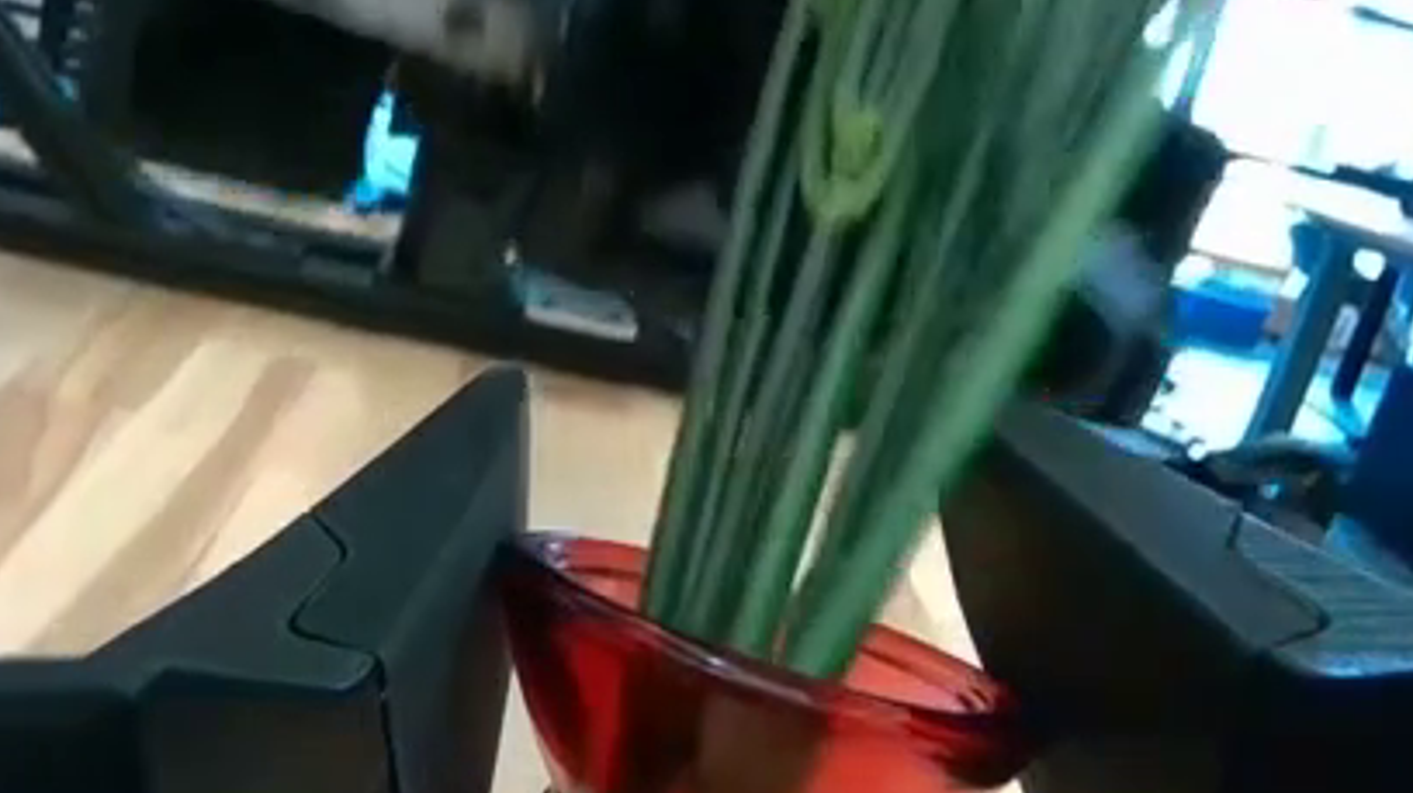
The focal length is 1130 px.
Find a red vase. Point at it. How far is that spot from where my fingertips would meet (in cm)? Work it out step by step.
Where the fingertips would meet: pixel (763, 432), depth ~ 10.9 cm
Red vase: pixel (735, 767), depth ~ 7.9 cm
Ahead = object depth - fingertip depth = 7.9 - 10.9 = -3.0 cm
Right of the fingertips ~ -0.5 cm
Down from the fingertips ~ 1.9 cm
Total distance = sqrt(ahead**2 + right**2 + down**2) = sqrt((-3.0)**2 + (-0.5)**2 + 1.9**2) = 3.6 cm
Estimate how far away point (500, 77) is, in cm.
15.0
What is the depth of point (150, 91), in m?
0.141
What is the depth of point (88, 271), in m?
0.462
